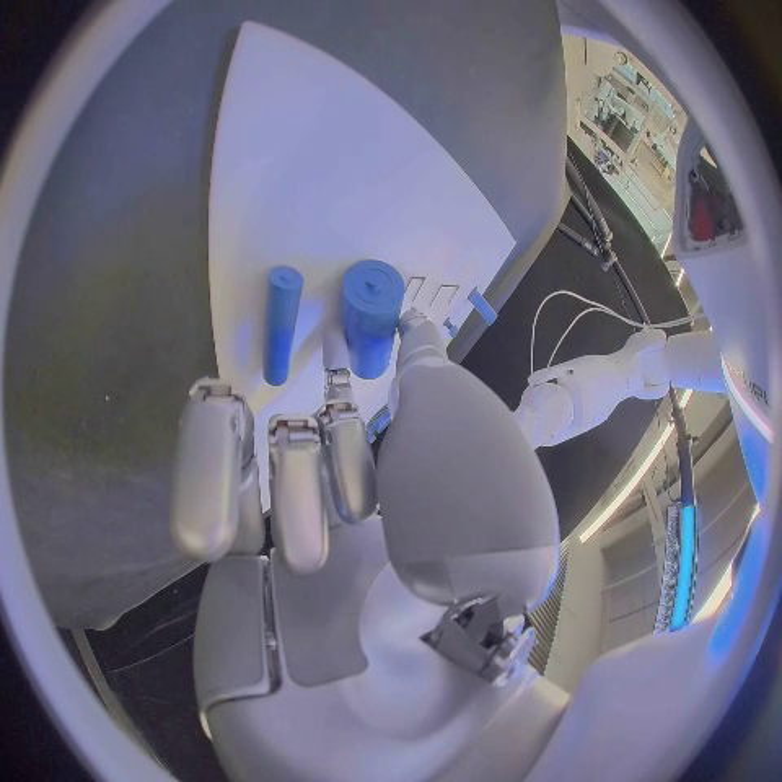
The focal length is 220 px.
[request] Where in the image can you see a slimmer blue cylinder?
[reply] (281, 321)
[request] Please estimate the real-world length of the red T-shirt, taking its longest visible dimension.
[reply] red T-shirt not visible
